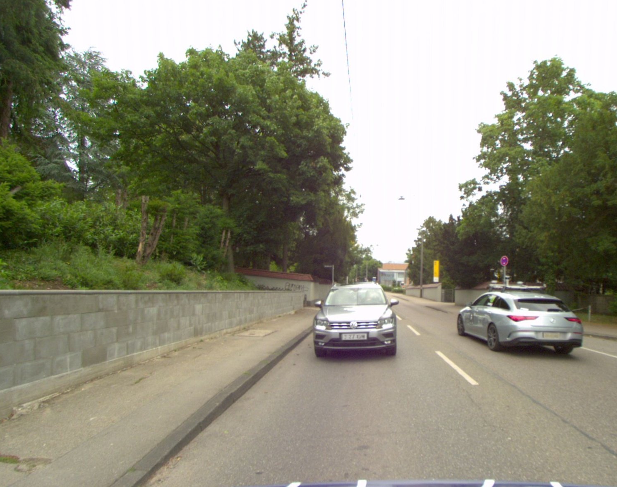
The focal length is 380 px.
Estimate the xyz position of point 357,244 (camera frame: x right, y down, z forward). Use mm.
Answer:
(5474, 181, 40085)

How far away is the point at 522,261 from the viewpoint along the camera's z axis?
25610mm

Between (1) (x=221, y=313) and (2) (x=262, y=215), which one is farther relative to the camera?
(2) (x=262, y=215)

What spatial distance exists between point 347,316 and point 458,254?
22.7 m

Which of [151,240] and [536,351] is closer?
[536,351]

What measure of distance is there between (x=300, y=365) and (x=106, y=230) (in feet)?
26.7

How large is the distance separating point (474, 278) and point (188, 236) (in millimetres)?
21256

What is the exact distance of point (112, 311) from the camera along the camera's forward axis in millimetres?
6270

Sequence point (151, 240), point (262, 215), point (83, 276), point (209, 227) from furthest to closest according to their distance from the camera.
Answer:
point (262, 215), point (209, 227), point (151, 240), point (83, 276)

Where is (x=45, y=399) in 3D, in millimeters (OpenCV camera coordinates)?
(-3151, 1932, 4906)

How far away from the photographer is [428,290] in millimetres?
48563

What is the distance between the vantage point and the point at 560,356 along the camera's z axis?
590 centimetres

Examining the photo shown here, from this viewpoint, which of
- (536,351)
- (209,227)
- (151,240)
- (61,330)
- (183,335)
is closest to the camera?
(61,330)

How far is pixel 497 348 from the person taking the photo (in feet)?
25.3

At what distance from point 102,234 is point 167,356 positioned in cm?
630

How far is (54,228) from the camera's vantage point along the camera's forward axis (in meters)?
10.1

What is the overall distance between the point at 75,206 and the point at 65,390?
26.8ft

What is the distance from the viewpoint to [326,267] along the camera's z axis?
89.9 ft

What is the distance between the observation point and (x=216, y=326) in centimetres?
1025

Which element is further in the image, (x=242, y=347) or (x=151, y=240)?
(x=151, y=240)

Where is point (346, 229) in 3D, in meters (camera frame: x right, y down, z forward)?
(3.17, -1.04, 29.70)

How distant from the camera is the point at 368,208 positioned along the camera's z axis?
41490 mm

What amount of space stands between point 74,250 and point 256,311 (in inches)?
251
